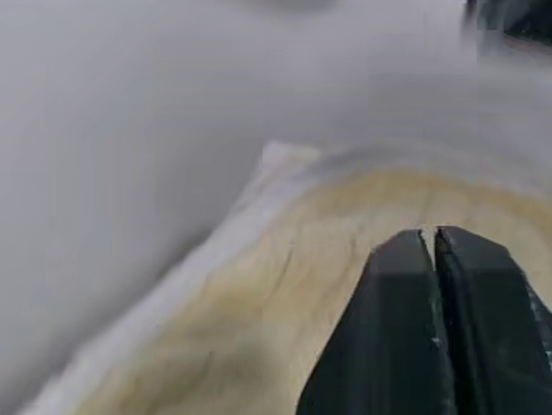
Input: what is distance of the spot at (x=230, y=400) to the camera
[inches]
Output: 4.5 in
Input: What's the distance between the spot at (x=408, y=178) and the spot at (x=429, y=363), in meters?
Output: 0.120 m
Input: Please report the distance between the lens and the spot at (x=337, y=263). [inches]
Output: 6.1 in
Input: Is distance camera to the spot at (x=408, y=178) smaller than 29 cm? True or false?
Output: true
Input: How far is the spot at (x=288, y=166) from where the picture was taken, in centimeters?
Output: 18.7 cm
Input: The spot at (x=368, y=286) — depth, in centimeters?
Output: 7.7 cm
